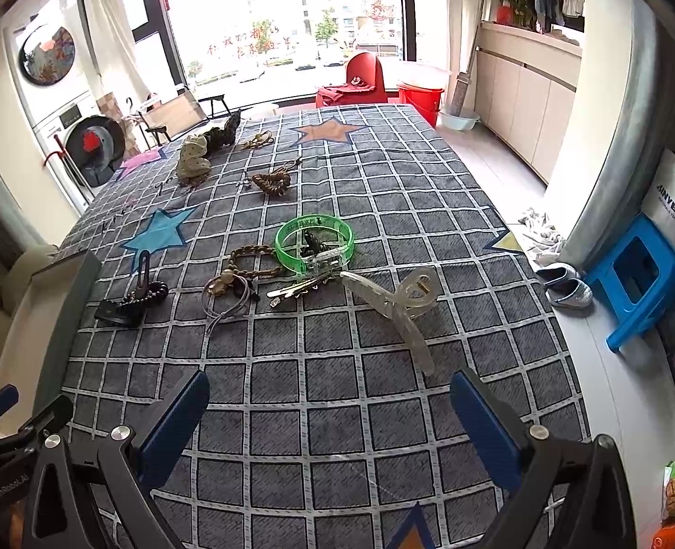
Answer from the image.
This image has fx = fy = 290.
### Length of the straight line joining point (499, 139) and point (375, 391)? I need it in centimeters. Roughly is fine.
My estimate is 213 centimeters.

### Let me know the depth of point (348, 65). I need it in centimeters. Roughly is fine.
Close to 153 centimeters.

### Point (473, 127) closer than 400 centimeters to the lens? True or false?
true

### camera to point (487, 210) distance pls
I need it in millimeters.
Estimated at 307 millimeters.

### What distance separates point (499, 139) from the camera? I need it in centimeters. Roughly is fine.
The depth is 165 centimeters.

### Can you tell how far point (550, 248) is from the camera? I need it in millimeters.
968 millimeters or so.

